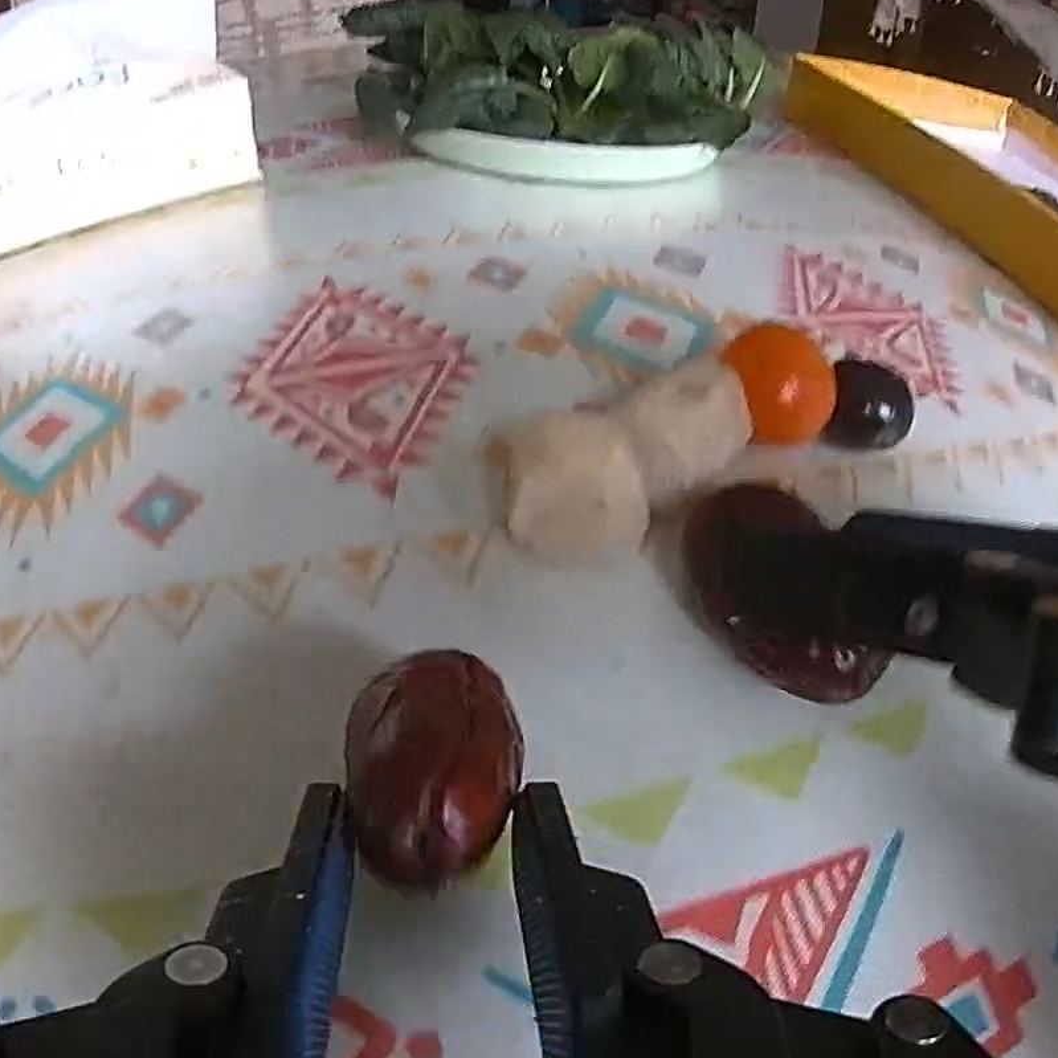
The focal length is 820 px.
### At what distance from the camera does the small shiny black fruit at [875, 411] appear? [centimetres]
18.9 cm.

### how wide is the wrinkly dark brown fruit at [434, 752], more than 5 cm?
No.

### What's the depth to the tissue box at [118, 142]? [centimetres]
27.4 cm.

